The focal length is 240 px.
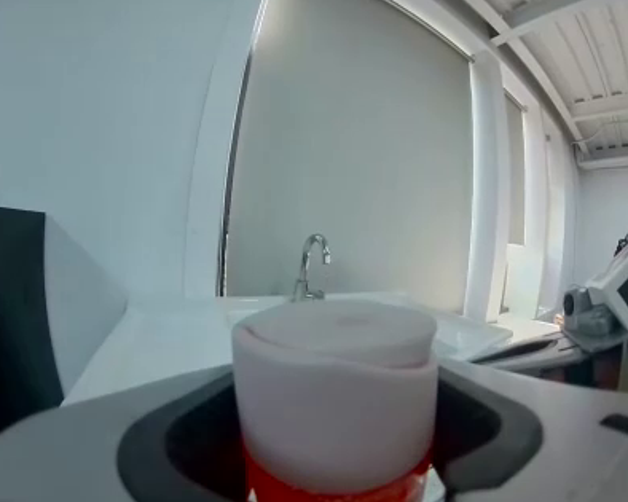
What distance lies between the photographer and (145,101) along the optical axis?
1.863ft

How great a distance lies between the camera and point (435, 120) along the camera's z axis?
1270 mm

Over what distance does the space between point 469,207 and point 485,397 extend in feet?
5.86

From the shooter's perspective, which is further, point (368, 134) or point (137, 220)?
point (368, 134)

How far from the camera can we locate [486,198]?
4.646 ft

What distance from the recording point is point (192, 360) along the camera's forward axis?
0.43 metres

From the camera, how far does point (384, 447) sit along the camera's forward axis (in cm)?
6.7

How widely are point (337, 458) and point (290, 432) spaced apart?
18mm

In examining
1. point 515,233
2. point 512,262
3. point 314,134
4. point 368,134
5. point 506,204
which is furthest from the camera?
point 512,262

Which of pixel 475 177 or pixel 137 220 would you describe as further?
pixel 475 177

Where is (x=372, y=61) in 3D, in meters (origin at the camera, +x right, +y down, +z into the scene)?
(0.293, -1.007, 1.040)

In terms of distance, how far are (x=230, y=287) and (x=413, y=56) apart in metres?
1.66

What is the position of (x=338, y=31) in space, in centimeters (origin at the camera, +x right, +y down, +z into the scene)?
(10.4, -111.5, 94.6)

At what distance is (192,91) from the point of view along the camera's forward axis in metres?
0.61

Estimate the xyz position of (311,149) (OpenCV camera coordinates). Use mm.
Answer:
(-14, -426, 954)

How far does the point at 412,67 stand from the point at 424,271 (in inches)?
49.31

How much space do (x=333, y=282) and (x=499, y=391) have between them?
99.7cm

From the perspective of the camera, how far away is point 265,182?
2.926ft

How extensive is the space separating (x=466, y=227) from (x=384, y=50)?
1246mm

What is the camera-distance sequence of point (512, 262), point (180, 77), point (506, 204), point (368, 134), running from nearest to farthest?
point (180, 77) < point (368, 134) < point (506, 204) < point (512, 262)

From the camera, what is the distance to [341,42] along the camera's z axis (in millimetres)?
959

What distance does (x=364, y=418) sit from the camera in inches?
2.60

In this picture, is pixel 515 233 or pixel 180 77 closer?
pixel 180 77
